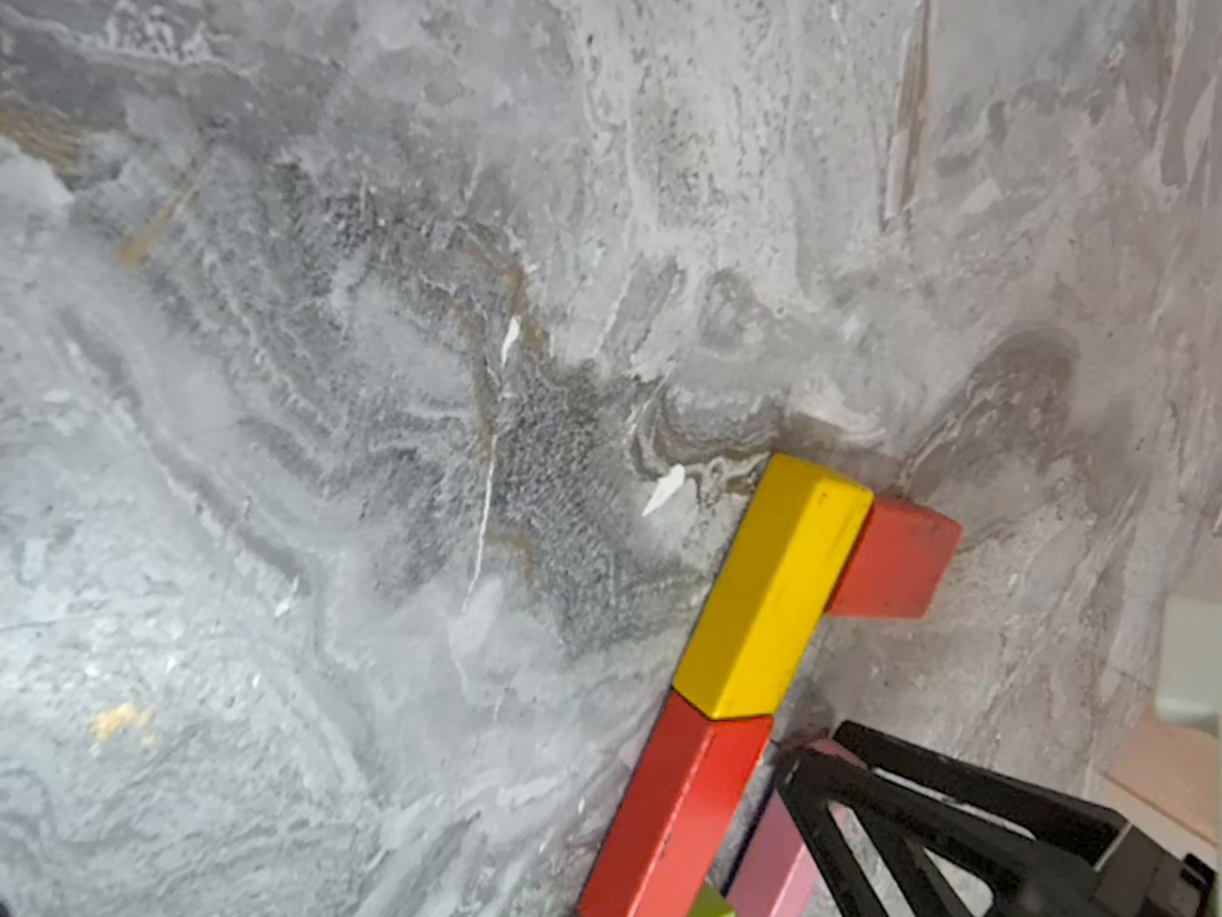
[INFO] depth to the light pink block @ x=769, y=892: 11 inches
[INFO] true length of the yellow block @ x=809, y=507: 2 inches
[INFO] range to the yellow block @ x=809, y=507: 9 inches
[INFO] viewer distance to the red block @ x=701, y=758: 9 inches
